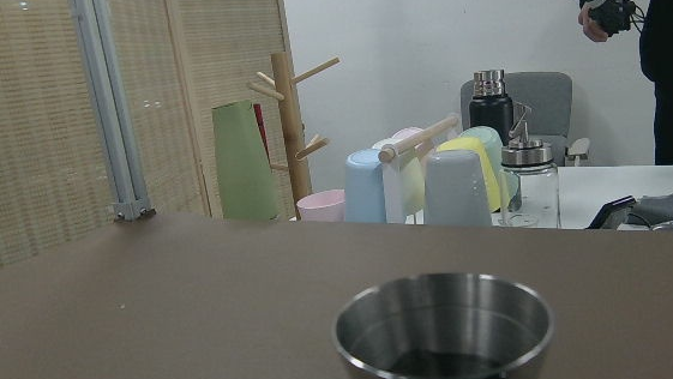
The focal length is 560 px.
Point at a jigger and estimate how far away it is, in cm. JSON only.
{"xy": [444, 350], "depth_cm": 14.8}
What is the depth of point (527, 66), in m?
2.33
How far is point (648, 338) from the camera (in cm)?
31.1
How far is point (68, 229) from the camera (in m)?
1.18
